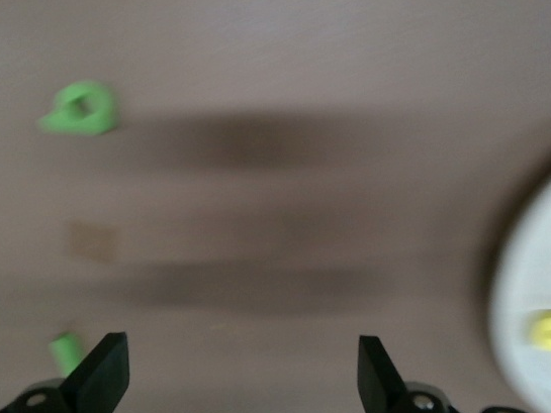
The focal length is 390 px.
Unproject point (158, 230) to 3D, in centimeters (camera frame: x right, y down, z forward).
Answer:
(-6.7, 1.4, 22.3)

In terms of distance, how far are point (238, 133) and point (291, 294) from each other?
99 mm

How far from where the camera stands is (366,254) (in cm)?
22.4

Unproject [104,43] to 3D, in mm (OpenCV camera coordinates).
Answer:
(-86, -82, 194)

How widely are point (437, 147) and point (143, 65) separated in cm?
15.8

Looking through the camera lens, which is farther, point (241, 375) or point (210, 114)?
point (241, 375)

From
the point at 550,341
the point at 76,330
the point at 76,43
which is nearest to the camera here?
the point at 76,43

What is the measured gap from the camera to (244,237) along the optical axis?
22.3cm

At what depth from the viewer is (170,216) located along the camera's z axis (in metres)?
0.221

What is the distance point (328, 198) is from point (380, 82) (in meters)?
0.066

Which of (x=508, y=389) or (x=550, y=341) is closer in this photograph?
(x=550, y=341)

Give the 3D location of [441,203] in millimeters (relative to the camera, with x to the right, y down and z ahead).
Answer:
(90, -2, 213)

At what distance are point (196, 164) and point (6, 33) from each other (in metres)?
0.115

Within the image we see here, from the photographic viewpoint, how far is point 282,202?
0.216m

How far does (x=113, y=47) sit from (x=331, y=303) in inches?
7.24

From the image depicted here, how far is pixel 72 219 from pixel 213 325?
0.342 feet

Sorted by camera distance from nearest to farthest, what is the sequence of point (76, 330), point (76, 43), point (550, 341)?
point (76, 43), point (550, 341), point (76, 330)

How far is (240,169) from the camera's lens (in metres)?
0.212

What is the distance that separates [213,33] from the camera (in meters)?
0.192

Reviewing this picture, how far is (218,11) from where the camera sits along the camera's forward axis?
0.619ft

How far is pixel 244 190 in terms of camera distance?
215 millimetres

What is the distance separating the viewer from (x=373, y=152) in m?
0.207
